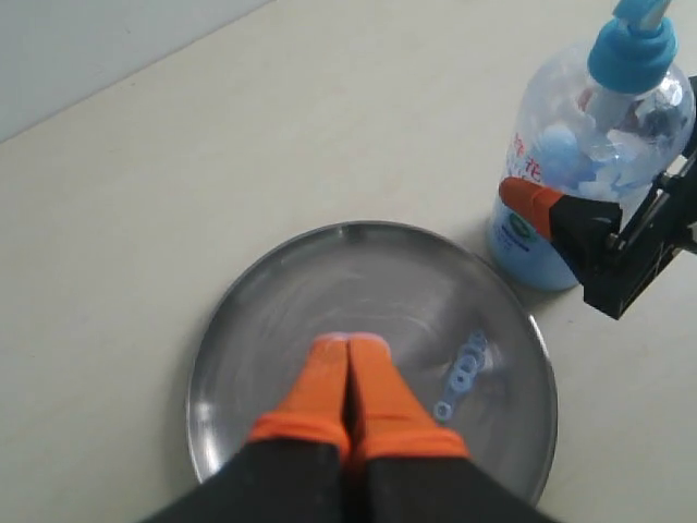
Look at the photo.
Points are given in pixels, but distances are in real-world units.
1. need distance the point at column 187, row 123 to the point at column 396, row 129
I get 20.2 cm.
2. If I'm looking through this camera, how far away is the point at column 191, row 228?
Somewhere near 46.6 cm.
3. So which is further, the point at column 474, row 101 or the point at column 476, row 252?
The point at column 474, row 101 is further away.
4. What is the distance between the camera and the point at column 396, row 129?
It's roughly 49.8 cm from the lens.
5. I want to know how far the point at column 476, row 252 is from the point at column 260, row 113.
That's roughly 24.5 cm.
